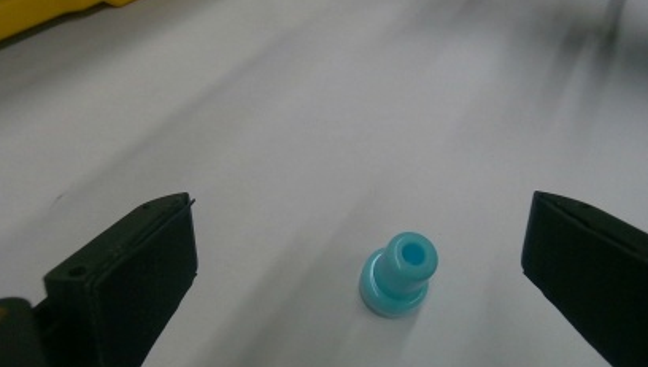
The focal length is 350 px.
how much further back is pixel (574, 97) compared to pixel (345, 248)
The gap is 72 mm.
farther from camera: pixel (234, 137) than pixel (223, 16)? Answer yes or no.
No
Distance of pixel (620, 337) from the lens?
68 mm or so.
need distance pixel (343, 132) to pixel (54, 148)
Just about 147 mm.
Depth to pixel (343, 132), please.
I'd estimate 192 mm.
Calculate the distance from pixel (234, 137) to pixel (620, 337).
167 mm
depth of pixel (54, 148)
Maybe 169 mm.
